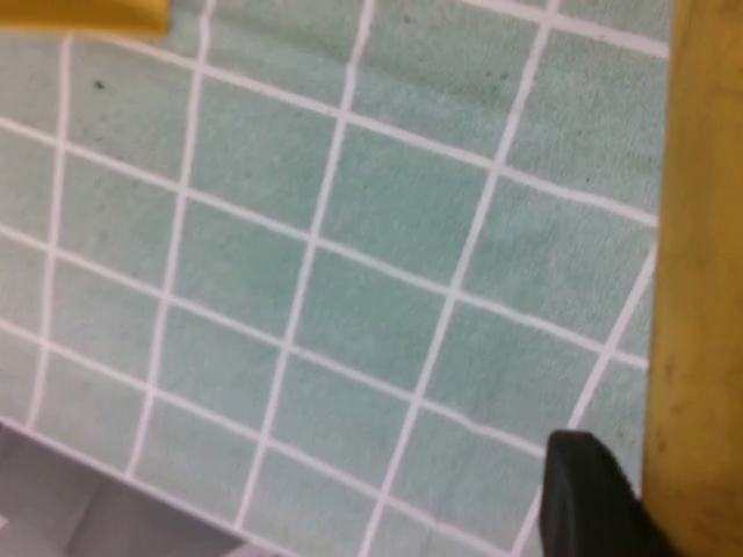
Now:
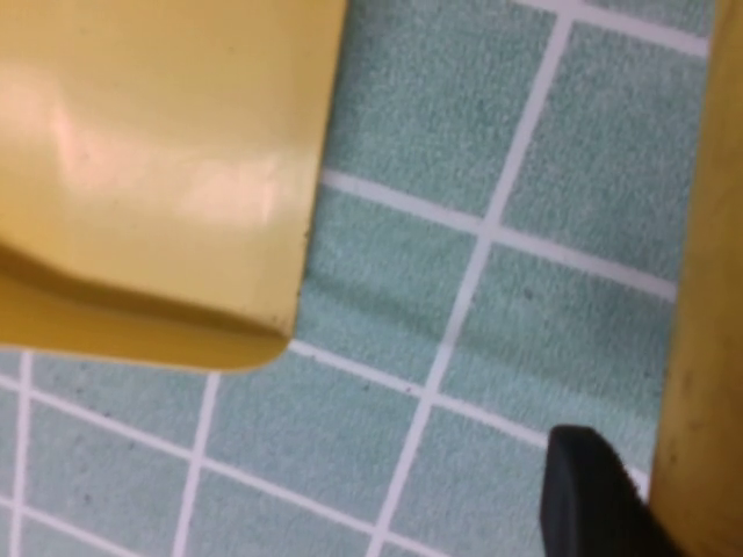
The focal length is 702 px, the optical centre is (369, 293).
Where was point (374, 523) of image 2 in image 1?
[309, 232]
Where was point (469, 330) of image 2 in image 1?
[368, 53]
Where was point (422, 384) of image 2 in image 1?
[338, 106]
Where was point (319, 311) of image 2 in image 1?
[264, 51]
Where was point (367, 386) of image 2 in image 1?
[300, 113]
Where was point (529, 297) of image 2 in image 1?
[408, 22]
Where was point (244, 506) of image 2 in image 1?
[216, 229]
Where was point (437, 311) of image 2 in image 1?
[345, 41]
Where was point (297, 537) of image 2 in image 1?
[255, 252]
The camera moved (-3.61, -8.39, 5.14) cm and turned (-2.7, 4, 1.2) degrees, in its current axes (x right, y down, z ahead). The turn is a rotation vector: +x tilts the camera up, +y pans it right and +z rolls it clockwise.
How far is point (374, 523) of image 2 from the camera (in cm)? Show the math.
Match in image 1: (309, 232)
Lens distortion: small
With the camera's turn undone = (309, 232) rotated by (2.7, -4, -1.2) degrees = (257, 200)
Shift in y = 200 - 523 = -323 px
Pixels from centre = 200 - 293 = -93 px
Depth = (focal length * move down - pixels from centre * move ahead) / shift = (702 * (-8.39) - (-93) * 5.14) / (-323) = (-5889.78 - (-478.02)) / (-323) = -5411.76 / (-323) = 16.8 cm
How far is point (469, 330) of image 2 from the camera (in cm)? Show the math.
Match in image 1: (368, 53)
Lens distortion: small
With the camera's turn undone = (368, 53) rotated by (2.7, -4, -1.2) degrees = (313, 15)
Shift in y = 15 - 330 = -315 px
Pixels from centre = 15 - 293 = -278 px
Depth = (focal length * move down - pixels from centre * move ahead) / shift = (702 * (-8.39) - (-278) * 5.14) / (-315) = (-5889.78 - (-1428.92)) / (-315) = -4460.86 / (-315) = 14.2 cm
